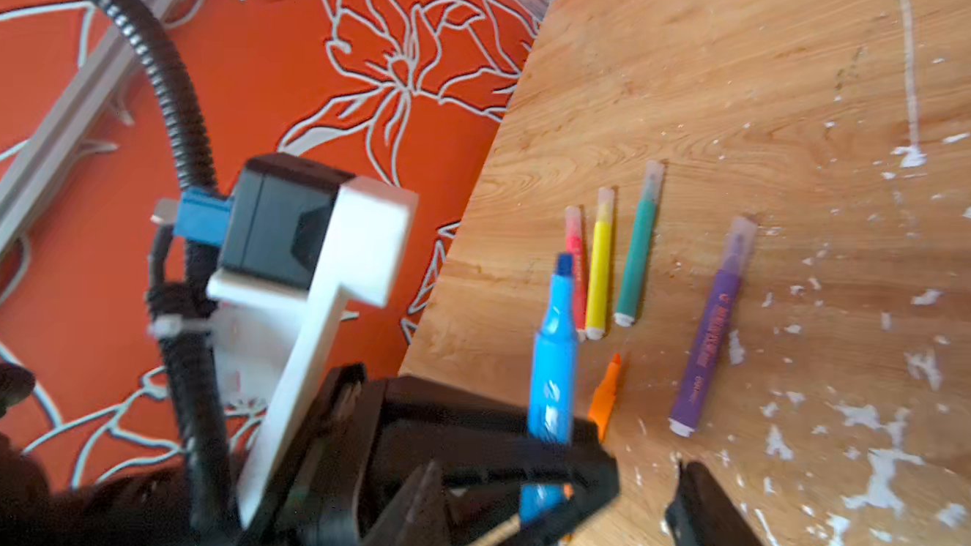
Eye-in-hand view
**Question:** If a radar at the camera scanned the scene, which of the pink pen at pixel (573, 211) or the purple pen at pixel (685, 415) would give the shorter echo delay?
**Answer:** the purple pen

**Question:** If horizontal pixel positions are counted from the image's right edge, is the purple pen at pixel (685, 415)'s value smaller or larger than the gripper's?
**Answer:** smaller

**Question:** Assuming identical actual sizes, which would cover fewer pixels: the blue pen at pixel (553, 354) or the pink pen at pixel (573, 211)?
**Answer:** the pink pen

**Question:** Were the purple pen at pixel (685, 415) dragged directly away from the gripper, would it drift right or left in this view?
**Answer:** right

